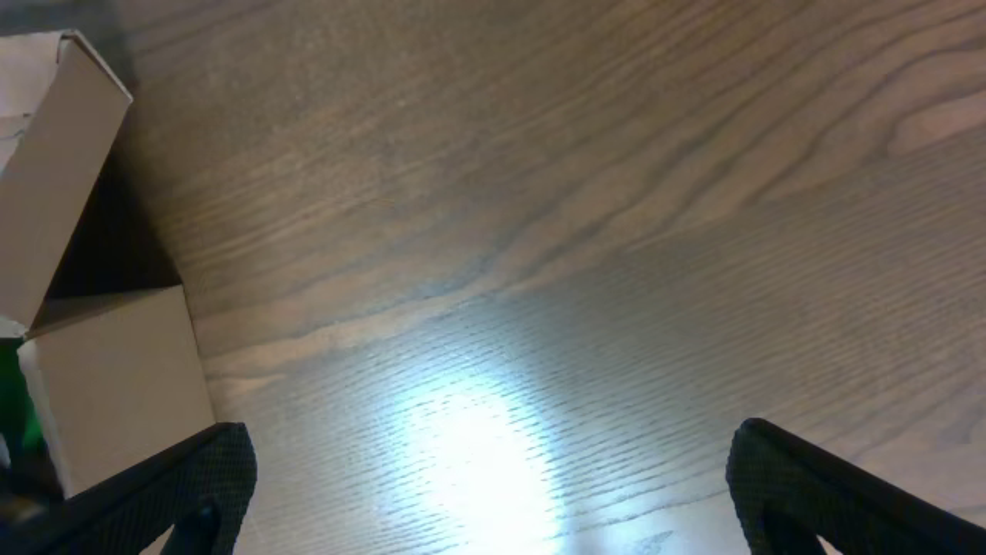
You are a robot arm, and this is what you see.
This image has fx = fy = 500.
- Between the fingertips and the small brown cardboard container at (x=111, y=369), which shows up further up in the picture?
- the small brown cardboard container at (x=111, y=369)
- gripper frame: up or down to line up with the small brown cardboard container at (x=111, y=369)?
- down
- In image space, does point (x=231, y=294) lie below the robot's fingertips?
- no
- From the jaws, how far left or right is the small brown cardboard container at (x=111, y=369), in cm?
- 17.8 centimeters left
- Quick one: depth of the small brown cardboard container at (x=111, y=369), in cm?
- 23.3 centimeters
